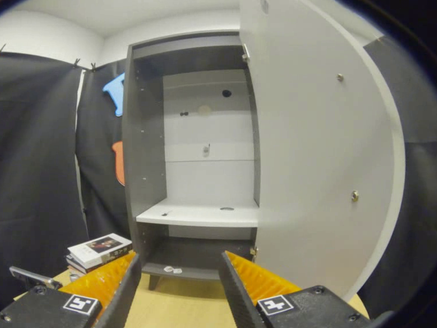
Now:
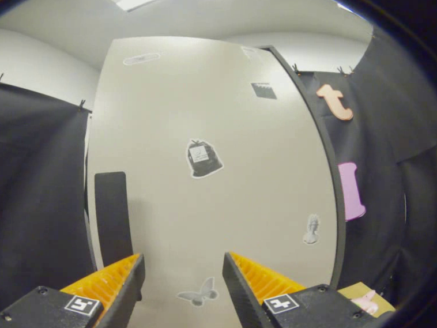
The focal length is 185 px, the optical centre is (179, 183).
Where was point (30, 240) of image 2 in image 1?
[26, 185]
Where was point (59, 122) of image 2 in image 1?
[56, 78]
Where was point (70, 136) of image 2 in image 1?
[65, 91]
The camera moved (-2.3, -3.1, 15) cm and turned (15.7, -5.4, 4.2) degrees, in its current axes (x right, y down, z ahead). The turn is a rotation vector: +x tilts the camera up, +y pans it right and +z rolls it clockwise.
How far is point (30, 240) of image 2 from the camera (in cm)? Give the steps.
In image 1: (26, 185)
Lens distortion: too large to triangulate
Depth ~ 70.1 cm
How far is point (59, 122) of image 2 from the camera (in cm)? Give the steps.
In image 1: (56, 78)
Lens distortion: too large to triangulate
Depth ~ 95.4 cm
